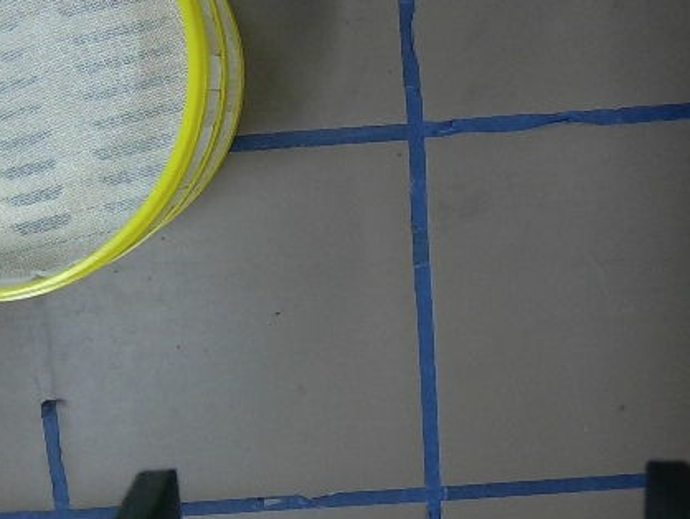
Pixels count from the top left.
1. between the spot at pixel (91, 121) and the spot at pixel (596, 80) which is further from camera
spot at pixel (596, 80)
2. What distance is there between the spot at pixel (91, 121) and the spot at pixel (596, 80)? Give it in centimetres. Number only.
29.0
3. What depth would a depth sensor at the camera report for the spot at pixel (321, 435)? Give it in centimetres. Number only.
50.7
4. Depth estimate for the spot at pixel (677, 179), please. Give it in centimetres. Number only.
46.7
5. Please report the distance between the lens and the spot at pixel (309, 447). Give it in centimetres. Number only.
50.9
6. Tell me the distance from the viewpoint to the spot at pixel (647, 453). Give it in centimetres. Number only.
50.7
